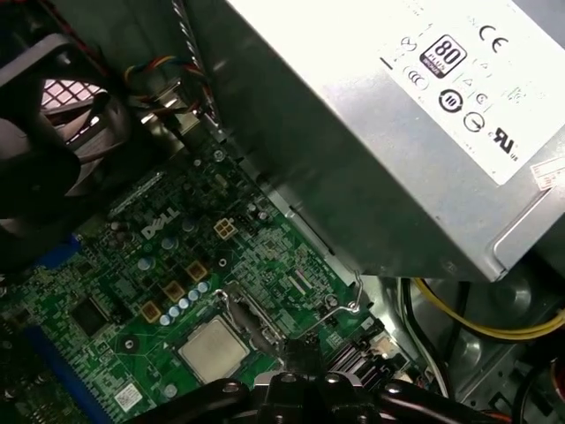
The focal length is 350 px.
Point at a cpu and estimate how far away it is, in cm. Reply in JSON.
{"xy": [213, 347], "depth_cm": 21.0}
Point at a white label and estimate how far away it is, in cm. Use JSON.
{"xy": [470, 93], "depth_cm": 9.3}
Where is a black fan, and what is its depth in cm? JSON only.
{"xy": [44, 132], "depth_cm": 12.4}
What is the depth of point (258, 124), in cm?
16.0
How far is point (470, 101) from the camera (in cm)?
9.3
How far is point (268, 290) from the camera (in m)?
0.223
